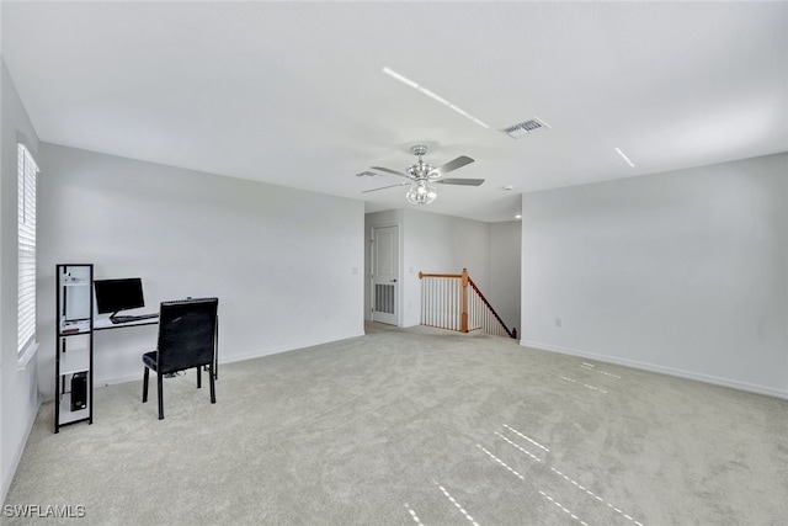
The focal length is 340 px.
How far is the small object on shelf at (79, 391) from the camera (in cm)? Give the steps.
Endpoints: (78, 372), (78, 410)
Actual size ≈ 31.9 cm
Apparent size = 410 - 372 = 38 px
Distance = focal length · actual size / apparent size = 340 · 31.9 / 38 = 285.4 cm
